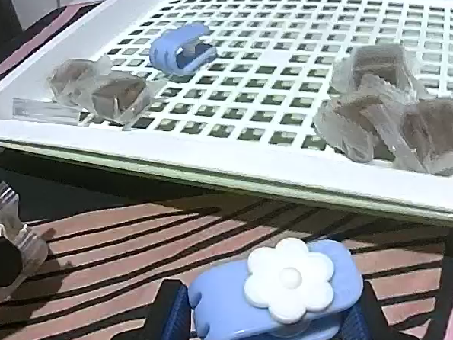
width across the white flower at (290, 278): 0.019 m
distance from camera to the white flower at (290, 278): 0.106 m
